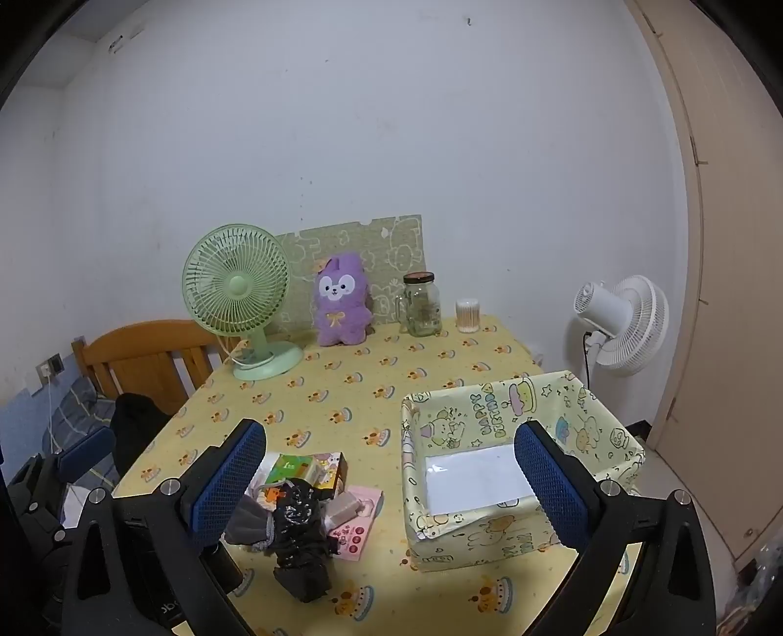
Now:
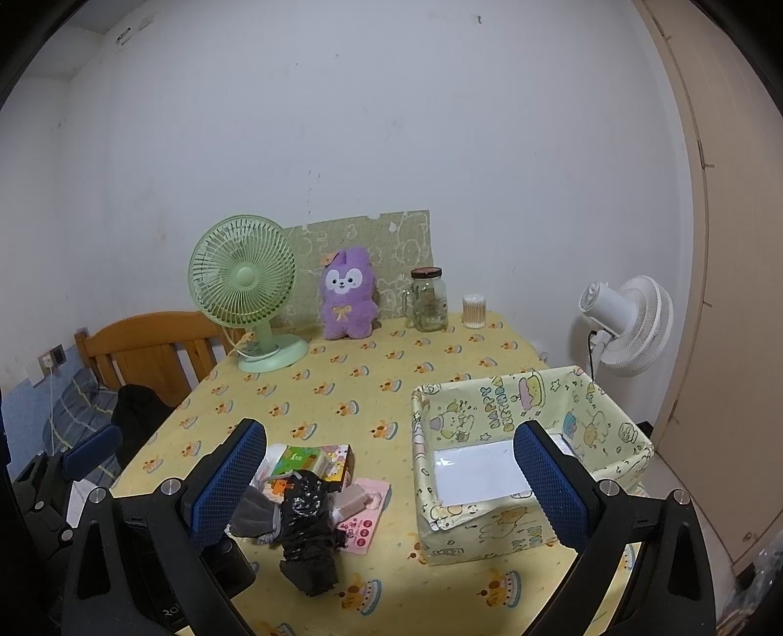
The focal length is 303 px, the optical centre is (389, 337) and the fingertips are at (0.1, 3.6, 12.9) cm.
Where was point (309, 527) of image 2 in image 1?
[302, 535]
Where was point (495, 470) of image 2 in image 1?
[488, 475]
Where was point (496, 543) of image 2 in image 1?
[486, 550]
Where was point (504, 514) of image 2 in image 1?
[492, 522]
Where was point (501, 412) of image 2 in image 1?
[492, 418]
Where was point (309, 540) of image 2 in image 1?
[301, 547]
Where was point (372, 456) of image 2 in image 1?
[365, 463]
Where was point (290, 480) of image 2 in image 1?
[283, 488]
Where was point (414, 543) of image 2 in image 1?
[405, 550]
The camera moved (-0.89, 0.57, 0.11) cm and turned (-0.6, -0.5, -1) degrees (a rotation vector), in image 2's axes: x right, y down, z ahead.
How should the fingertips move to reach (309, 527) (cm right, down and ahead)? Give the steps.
In image 1: (302, 535)
Lens distortion: too large to triangulate
Depth ≈ 21.0 cm
Right of the camera ≈ -6.6 cm
Down from the camera ≈ 15.9 cm
From the fingertips = (right, down, depth) - fingertips = (-6.6, 15.9, 21.0) - (0.1, 3.6, 12.9) = (-6.7, 12.3, 8.1) cm
Between the fingers? no
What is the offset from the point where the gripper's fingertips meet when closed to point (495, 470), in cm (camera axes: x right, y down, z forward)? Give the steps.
In image 1: (488, 475)
Lens distortion: too large to triangulate
Depth ≈ 29.0 cm
Right of the camera ≈ 11.5 cm
Down from the camera ≈ 14.4 cm
From the fingertips = (right, down, depth) - fingertips = (11.5, 14.4, 29.0) - (0.1, 3.6, 12.9) = (11.4, 10.8, 16.1) cm
Between the fingers? no
